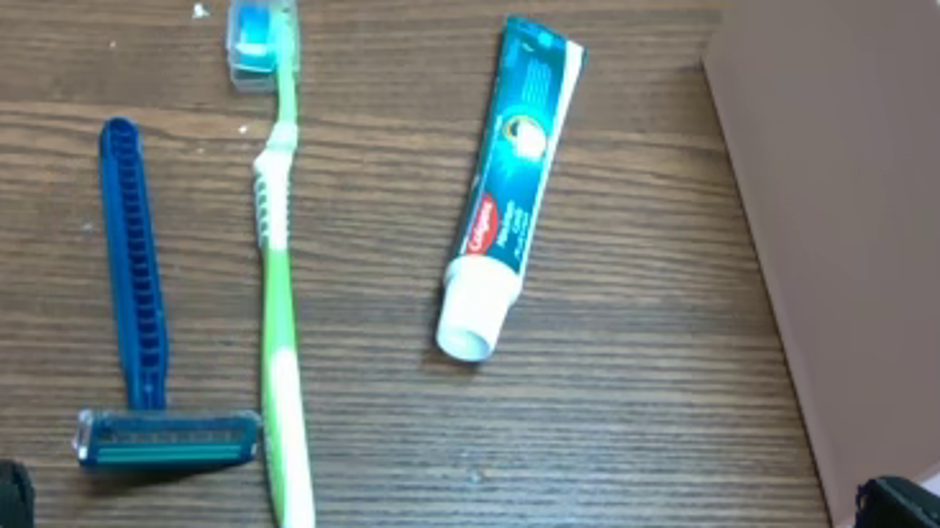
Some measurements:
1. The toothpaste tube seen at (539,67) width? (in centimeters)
2.1 cm
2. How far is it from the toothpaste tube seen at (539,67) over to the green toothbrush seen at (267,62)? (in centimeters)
9.3 cm
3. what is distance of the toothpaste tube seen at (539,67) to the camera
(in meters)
0.293 m
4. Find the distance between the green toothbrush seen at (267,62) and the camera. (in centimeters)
27.9 cm
